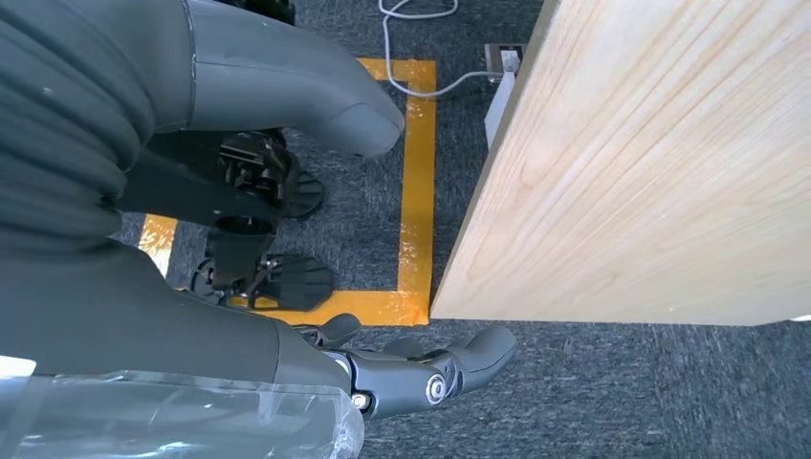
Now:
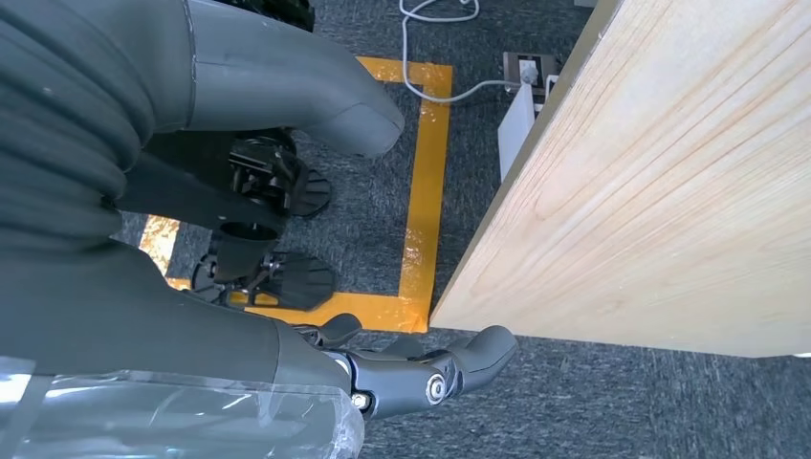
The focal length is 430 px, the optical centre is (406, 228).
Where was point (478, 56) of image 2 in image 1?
[460, 50]
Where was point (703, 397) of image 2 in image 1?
[706, 368]
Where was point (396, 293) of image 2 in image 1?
[395, 287]
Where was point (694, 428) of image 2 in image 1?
[700, 400]
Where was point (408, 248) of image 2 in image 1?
[404, 242]
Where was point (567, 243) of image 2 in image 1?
[557, 212]
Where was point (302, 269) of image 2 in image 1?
[300, 269]
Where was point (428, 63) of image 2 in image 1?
[412, 60]
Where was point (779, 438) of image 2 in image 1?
[784, 403]
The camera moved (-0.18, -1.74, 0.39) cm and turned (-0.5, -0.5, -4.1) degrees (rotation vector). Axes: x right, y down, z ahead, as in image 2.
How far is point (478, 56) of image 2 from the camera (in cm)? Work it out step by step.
Match in image 1: (460, 50)
Lens distortion: small
With the camera's turn undone = (460, 50) rotated by (0.5, 0.5, 4.1) degrees = (477, 50)
Parallax in y = 50 - 56 = -6 px, too small to triangulate
Depth by eye: about 92.8 cm
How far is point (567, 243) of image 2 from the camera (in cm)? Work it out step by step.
Match in image 1: (557, 212)
Lens distortion: small
With the camera's turn undone = (557, 212) rotated by (0.5, 0.5, 4.1) degrees = (562, 219)
Parallax in y = 219 - 243 = -24 px
Pixels from centre = 219 - 228 = -9 px
Depth = (focal length * move down - pixels from centre * move ahead) / parallax = (430 * (-1.74) - (-9) * 0.39) / (-24) = (-748.2 - (-3.51)) / (-24) = -744.69 / (-24) = 31.0 cm
